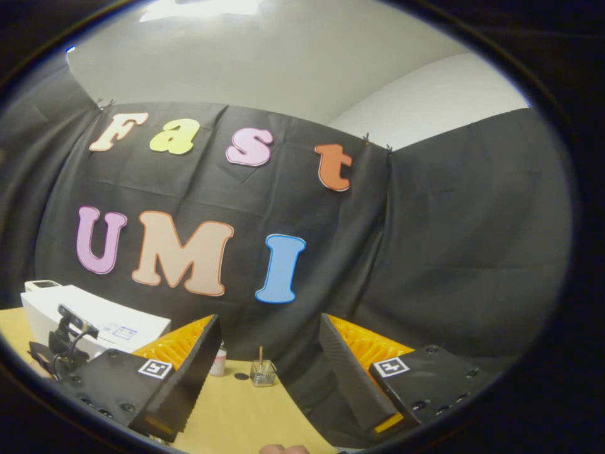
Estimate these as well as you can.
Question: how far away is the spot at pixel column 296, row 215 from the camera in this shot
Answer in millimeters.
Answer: 801 mm

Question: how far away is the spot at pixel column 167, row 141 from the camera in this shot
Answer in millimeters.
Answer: 659 mm

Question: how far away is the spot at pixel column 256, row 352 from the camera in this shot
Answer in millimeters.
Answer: 664 mm

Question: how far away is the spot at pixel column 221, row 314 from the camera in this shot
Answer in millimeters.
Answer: 636 mm

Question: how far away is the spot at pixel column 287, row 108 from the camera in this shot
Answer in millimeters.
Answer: 1882 mm

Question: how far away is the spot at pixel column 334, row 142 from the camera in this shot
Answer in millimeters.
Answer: 925 mm

